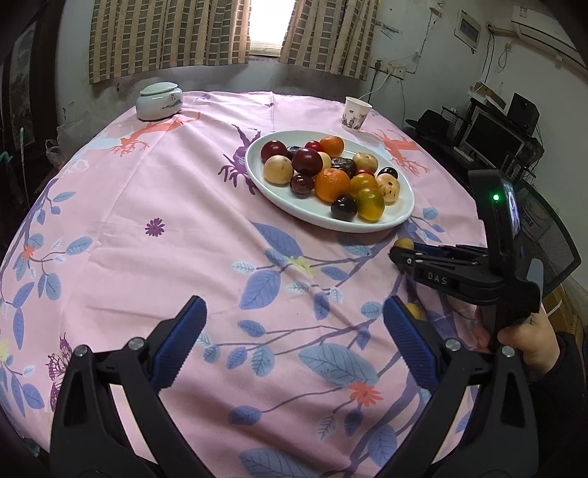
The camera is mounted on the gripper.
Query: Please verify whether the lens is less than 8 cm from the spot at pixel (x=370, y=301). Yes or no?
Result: no
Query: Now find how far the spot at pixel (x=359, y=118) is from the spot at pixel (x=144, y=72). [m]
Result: approx 1.152 m
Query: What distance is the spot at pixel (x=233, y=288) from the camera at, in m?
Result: I'd estimate 0.192 m.
